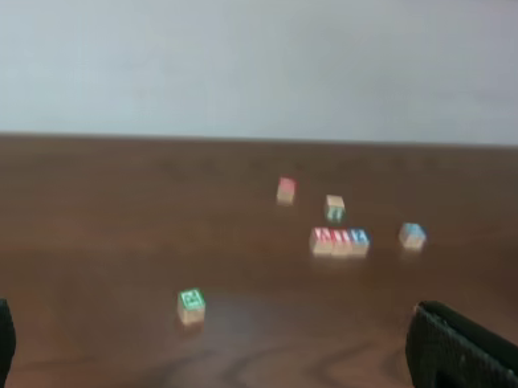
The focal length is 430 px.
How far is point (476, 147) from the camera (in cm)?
105.0
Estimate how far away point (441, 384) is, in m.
0.08
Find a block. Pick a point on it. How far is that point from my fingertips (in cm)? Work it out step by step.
Where the fingertips would meet: pixel (202, 320), depth ≈ 9.5 cm
Block: pixel (191, 299), depth ≈ 56.9 cm
Forward = object depth − fingertip depth = 56.9 − 9.5 = 47.4 cm
Right of the fingertips ≈ -2.0 cm
Down from the fingertips ≈ 14.0 cm
Straight-line distance = √(forward² + right² + down²) = √(47.4² + (-2.0)² + 14.0²) = 49.5 cm
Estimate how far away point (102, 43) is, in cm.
88.2
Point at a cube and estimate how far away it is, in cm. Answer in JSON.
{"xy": [411, 236], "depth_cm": 72.7}
